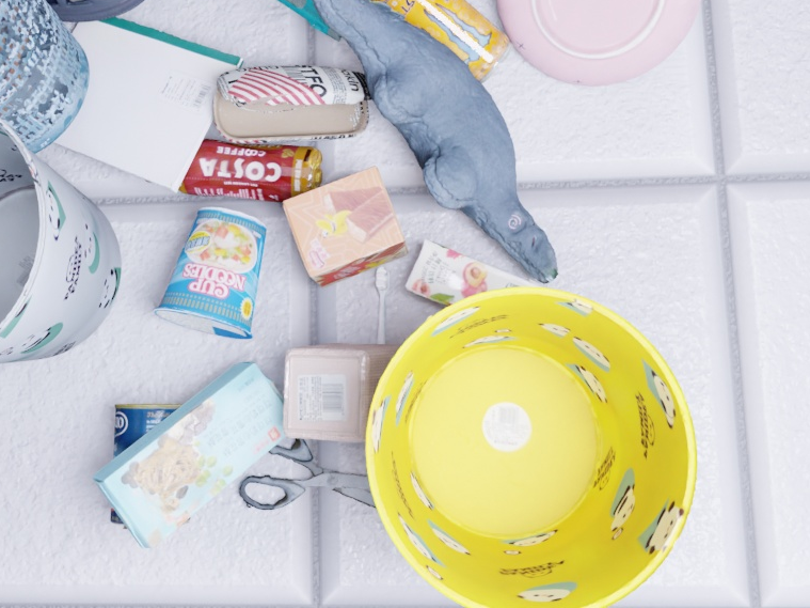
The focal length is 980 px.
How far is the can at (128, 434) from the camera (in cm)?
92.3
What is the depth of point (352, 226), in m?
0.894
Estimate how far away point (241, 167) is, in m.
0.944
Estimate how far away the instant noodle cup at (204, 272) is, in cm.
94.4
